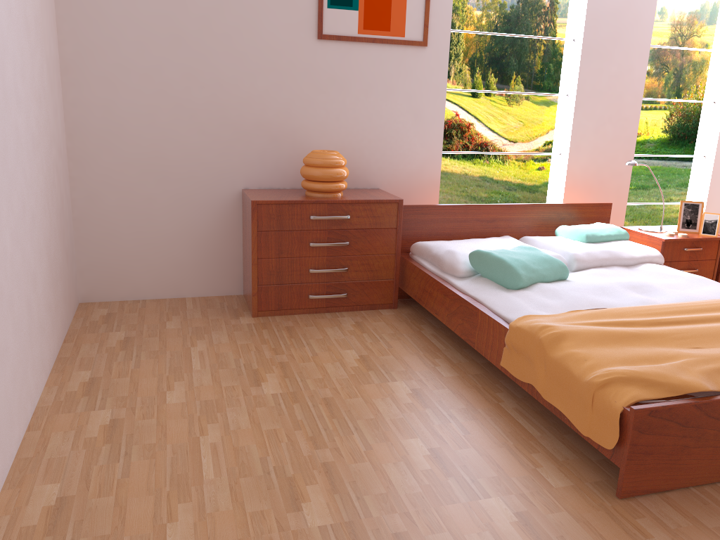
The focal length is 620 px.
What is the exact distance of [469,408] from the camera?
2379mm

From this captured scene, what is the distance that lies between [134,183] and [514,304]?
2072 mm

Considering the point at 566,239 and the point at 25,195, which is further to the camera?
the point at 566,239

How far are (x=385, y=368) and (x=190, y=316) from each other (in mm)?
1155

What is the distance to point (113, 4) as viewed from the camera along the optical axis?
308 cm

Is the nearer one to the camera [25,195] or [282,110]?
[25,195]

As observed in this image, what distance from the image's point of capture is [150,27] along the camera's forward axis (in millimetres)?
3157

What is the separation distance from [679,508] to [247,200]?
237cm

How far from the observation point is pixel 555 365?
7.02 ft

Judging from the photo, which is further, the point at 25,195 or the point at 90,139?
the point at 90,139

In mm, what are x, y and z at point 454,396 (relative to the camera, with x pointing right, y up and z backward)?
(376, -502, -2479)

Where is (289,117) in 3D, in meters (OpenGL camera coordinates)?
(-0.39, 0.85, -3.47)

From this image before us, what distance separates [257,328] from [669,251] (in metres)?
2.39

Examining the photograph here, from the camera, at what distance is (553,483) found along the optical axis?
1923 millimetres

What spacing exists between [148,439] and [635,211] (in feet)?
18.5

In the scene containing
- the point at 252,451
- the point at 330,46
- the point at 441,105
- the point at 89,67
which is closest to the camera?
the point at 252,451

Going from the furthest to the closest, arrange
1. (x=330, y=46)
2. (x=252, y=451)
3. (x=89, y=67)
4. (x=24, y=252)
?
(x=330, y=46) → (x=89, y=67) → (x=24, y=252) → (x=252, y=451)

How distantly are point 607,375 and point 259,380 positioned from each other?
134 centimetres

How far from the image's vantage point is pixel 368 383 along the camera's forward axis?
2562 millimetres

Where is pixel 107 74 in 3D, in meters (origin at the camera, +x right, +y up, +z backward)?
(-1.28, 0.99, -3.16)

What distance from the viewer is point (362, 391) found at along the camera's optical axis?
2.48 m

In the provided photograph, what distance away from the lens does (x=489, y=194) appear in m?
6.23

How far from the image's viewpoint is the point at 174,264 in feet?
11.5
